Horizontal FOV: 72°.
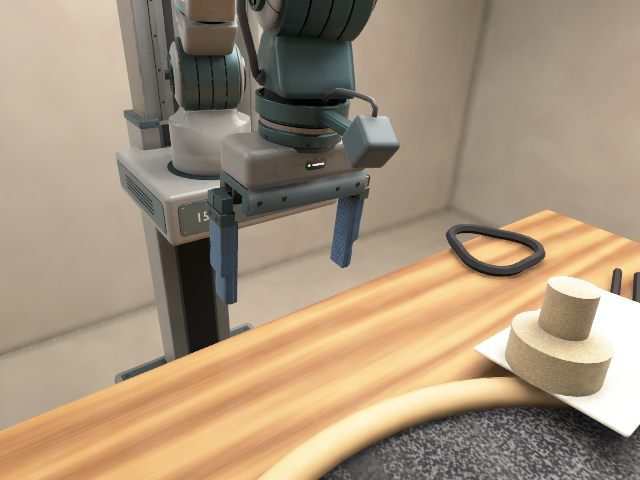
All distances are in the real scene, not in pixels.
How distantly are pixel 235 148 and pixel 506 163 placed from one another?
101.12 inches

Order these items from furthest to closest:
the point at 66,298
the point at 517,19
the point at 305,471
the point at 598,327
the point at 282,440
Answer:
the point at 517,19, the point at 66,298, the point at 598,327, the point at 282,440, the point at 305,471

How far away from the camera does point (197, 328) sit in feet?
3.811

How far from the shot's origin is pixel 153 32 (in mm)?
821

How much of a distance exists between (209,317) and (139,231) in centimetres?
76.1

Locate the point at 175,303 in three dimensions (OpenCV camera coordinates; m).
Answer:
(-0.355, 0.156, 1.090)

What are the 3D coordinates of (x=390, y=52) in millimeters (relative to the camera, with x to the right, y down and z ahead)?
(343, -912, 2155)

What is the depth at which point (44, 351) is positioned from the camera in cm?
165.6

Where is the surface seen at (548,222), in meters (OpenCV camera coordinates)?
(0.580, -0.044, 1.125)

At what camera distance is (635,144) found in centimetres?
203.5

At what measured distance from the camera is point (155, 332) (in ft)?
5.821

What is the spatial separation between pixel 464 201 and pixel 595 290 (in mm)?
2435

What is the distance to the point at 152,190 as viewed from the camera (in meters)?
0.734

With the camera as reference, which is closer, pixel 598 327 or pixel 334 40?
pixel 334 40

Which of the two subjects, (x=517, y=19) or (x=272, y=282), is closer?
(x=272, y=282)

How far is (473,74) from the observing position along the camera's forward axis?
259.5cm

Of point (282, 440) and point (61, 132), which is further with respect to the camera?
point (61, 132)

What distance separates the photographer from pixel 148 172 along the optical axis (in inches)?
30.69

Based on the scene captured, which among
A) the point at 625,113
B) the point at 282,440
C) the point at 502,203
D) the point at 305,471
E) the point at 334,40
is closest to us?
the point at 334,40

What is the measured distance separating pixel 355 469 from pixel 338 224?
11.07 inches

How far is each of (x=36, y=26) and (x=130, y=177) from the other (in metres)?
0.853

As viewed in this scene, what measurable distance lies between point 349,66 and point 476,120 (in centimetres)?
260.4

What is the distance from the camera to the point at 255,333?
70.5 cm
